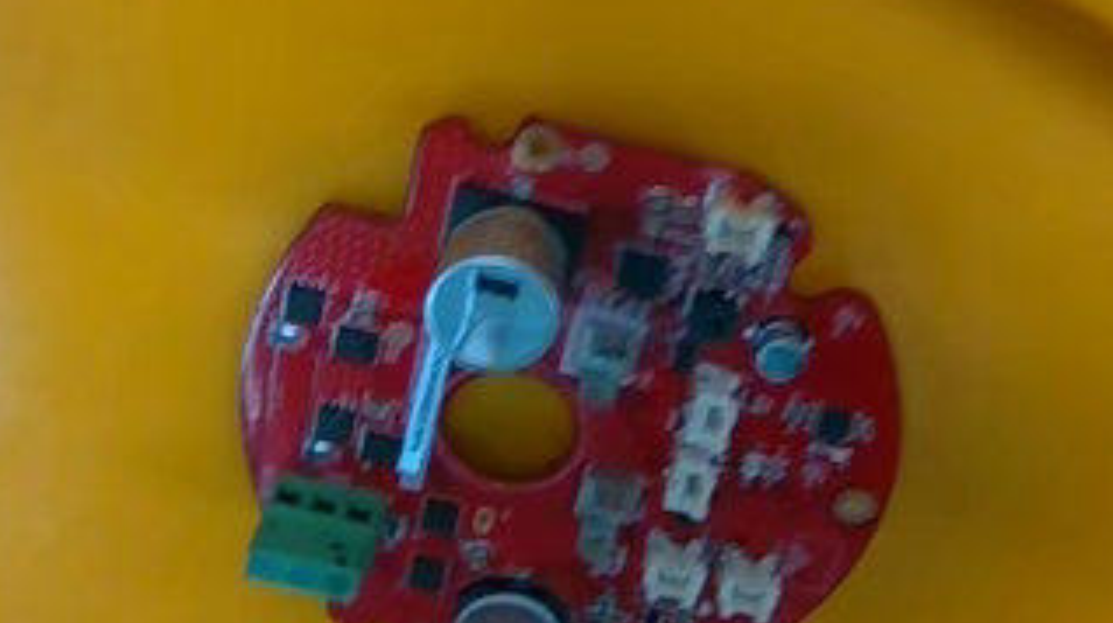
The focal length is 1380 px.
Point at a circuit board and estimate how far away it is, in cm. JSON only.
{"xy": [726, 453], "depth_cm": 19.2}
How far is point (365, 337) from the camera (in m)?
0.184
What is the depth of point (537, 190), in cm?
17.7
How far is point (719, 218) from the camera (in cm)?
17.3
